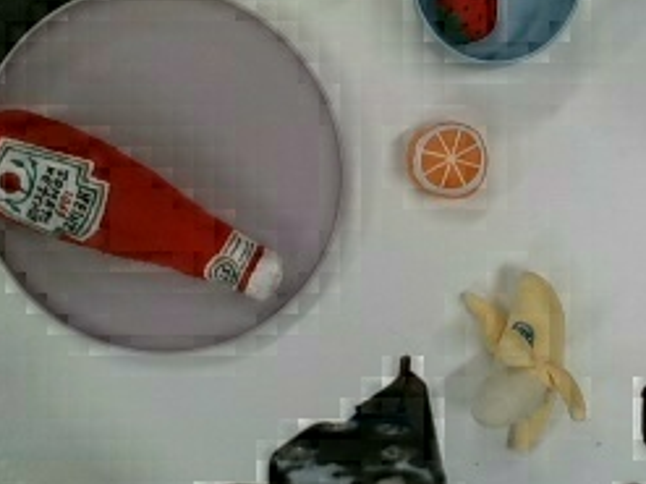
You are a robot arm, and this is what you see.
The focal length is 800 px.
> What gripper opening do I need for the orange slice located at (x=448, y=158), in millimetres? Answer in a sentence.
The orange slice located at (x=448, y=158) is approximately 53mm in width.
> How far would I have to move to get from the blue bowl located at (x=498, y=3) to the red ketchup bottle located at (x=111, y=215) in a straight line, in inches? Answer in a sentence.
Between the blue bowl located at (x=498, y=3) and the red ketchup bottle located at (x=111, y=215), the distance is 11.7in.
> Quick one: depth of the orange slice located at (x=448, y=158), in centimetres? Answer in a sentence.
From where the picture was taken, the orange slice located at (x=448, y=158) is about 55.9cm away.
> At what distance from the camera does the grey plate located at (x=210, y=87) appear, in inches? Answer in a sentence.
Seen from the camera, the grey plate located at (x=210, y=87) lies at a depth of 22.5in.
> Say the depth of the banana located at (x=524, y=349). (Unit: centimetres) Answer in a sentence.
From the viewpoint of this photo, the banana located at (x=524, y=349) is 54.4cm away.
